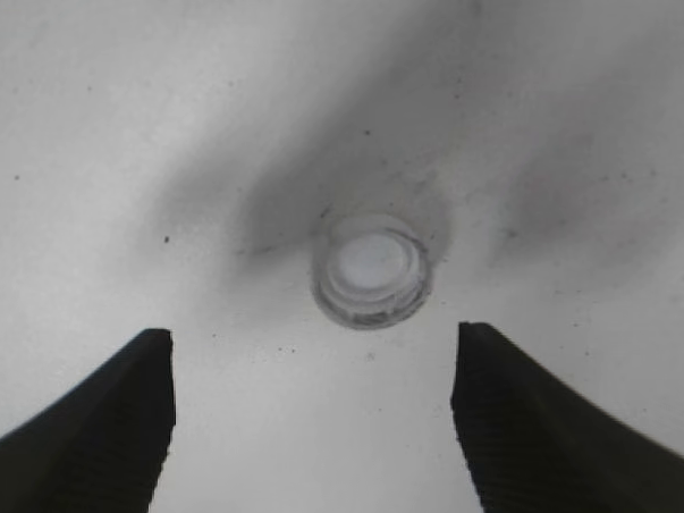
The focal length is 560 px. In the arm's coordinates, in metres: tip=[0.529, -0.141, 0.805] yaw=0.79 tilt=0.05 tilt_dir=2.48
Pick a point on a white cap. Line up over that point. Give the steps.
White cap: at (372, 271)
Going straight down, the gripper lands at: (317, 306)
Error right in the image ≈ 0.014 m
Error up in the image ≈ 0.010 m
Image right, in the arm's axes = (cos(yaw), sin(yaw)) = (cos(0.79), sin(0.79)) = (0.704, 0.710)
Image up, in the arm's axes = (-sin(yaw), cos(yaw)) = (-0.710, 0.704)
Move = error right * image right + error up * image up = 0.014 * (0.704, 0.710) + 0.010 * (-0.710, 0.704) = (0.003, 0.017) m
Target = tip + move = (0.529, -0.141) + (0.003, 0.017) = (0.532, -0.124) m
Distance to move = sqrt(0.003^2 + 0.017^2) = 0.017 m
Lined up already (within 0.02 m)? 0.017 < 0.02, so yes
